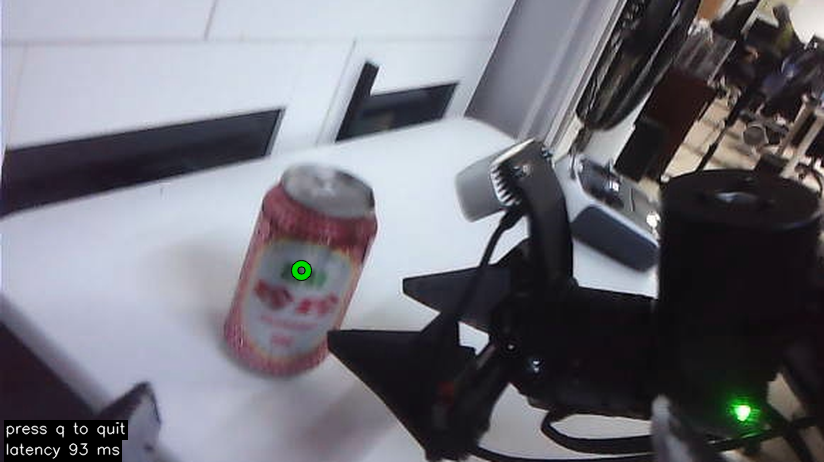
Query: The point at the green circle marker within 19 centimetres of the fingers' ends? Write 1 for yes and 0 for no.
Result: 0
